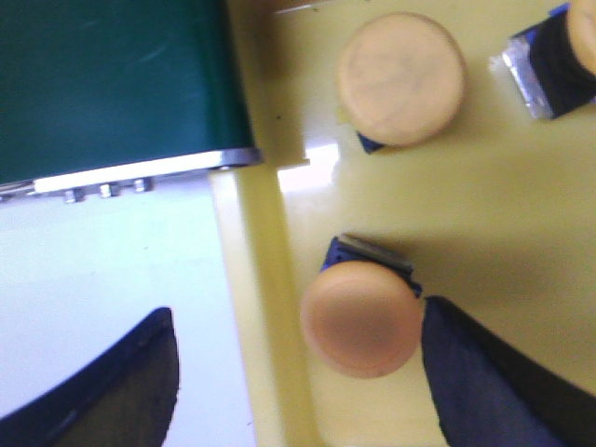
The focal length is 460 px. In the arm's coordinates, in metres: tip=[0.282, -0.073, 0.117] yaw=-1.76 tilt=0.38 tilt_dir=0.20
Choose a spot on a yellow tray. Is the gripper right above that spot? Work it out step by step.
Yellow tray: pixel (484, 224)
Going straight down, the gripper lands at: (319, 312)
Error right in the image ≈ 0.068 m
Error up in the image ≈ 0.023 m
Image right, in the arm's axes = (cos(yaw), sin(yaw)) = (cos(-1.76), sin(-1.76)) = (-0.188, -0.982)
Image up, in the arm's axes = (-sin(yaw), cos(yaw)) = (0.982, -0.188)
Move = error right × image right + error up × image up = 0.068 × (-0.188, -0.982) + 0.023 × (0.982, -0.188) = (0.010, -0.071) m
Target = tip + move = (0.282, -0.073) + (0.010, -0.071) = (0.292, -0.144) m
Length of the move = √(0.010² + (-0.071)²) = 0.072 m
Lined up (within 0.02 m)? 0.072 ≥ 0.02, so no
